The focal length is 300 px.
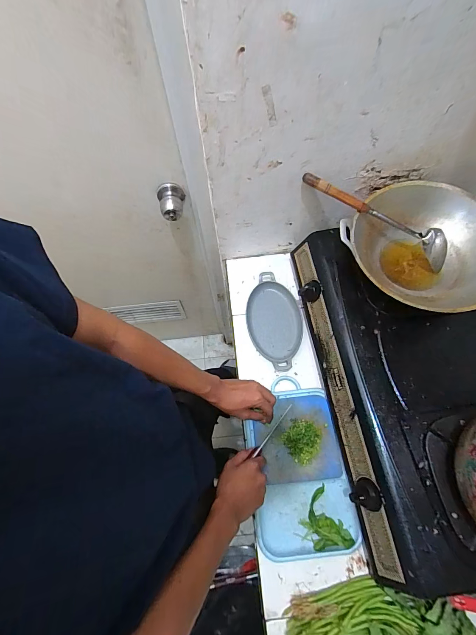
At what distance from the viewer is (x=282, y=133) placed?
0.514 meters

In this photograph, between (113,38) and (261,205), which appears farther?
(261,205)

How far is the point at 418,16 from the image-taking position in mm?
392

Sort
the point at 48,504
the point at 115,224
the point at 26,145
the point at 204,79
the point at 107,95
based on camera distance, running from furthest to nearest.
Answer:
the point at 115,224 > the point at 26,145 > the point at 107,95 > the point at 204,79 > the point at 48,504

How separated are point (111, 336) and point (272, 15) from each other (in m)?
0.455

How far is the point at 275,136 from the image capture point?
1.705 ft

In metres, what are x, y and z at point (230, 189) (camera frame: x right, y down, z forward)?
(-0.016, -0.264, 0.610)

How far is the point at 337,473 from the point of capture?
0.596 meters

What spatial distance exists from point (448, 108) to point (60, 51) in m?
0.626

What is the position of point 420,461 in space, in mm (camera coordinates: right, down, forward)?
(319, 251, 517)

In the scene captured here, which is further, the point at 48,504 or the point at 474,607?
the point at 474,607

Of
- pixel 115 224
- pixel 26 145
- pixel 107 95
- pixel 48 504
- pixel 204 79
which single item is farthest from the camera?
pixel 115 224

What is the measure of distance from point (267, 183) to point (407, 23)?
0.293 m

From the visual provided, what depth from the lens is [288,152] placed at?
0.549 meters

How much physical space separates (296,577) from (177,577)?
0.940ft

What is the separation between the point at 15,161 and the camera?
596 millimetres

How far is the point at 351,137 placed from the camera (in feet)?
1.756

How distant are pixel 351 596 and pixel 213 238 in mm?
804

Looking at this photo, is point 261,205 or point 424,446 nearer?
point 424,446

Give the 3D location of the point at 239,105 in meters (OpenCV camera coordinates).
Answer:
(0.003, -0.331, 0.462)

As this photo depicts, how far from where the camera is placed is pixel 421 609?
482 mm

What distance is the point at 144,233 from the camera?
2.666ft

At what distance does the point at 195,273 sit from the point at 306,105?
0.650m
